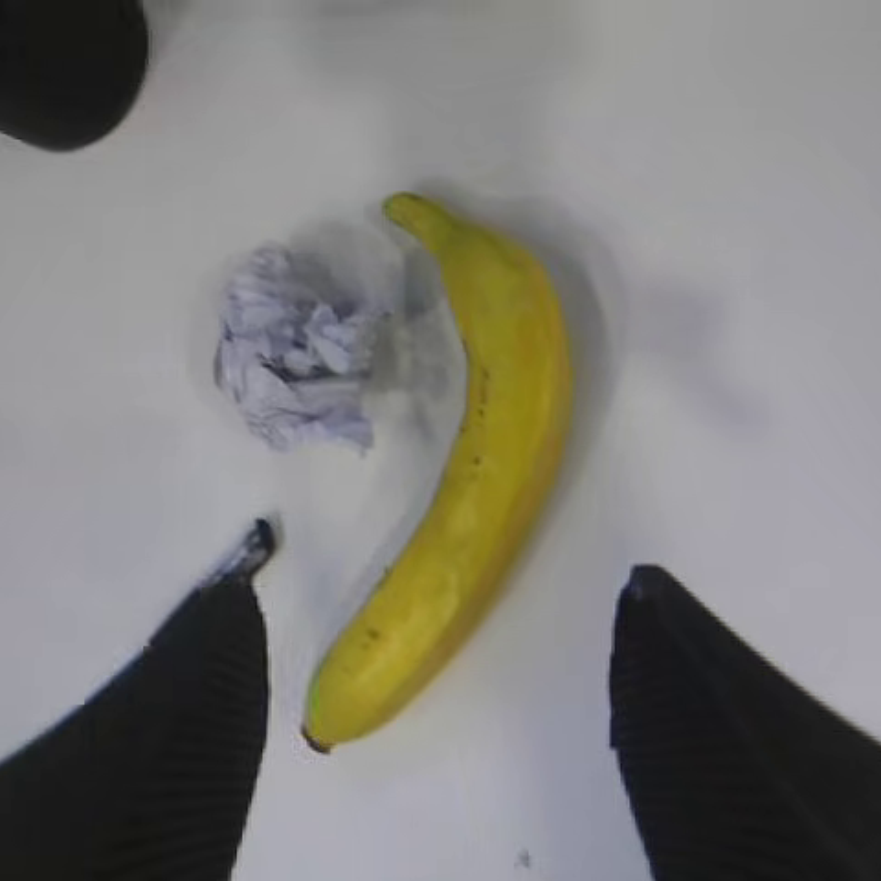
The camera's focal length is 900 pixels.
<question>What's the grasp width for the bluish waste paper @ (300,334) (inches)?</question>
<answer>2.1 in</answer>
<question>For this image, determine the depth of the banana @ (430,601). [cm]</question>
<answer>28.9 cm</answer>
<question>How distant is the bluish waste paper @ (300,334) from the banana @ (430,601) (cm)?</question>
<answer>9.9 cm</answer>
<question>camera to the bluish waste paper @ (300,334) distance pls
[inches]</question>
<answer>12.0 in</answer>
